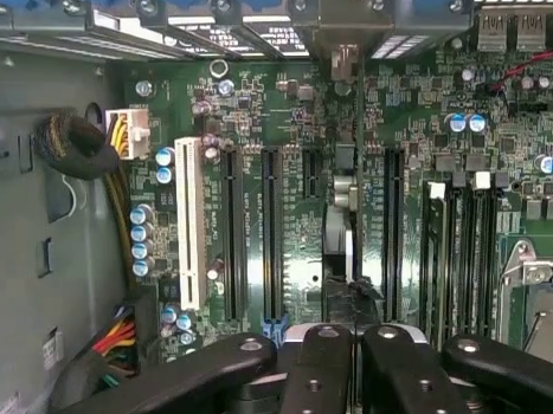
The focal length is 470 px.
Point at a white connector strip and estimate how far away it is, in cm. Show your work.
Location: (190, 187)
Endpoints: (187, 137), (194, 309)
Apparent size = sqrt((194 - 187)^2 + (309 - 137)^2) = 172 px
True size: about 8.6 cm
Depth = focal length * true size / apparent size = 470 * 8.6 / 172 = 23.5 cm
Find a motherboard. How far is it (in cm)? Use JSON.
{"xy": [500, 174], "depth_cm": 22.3}
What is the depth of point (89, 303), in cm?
21.5
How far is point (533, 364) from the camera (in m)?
0.096
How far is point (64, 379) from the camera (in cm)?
18.8
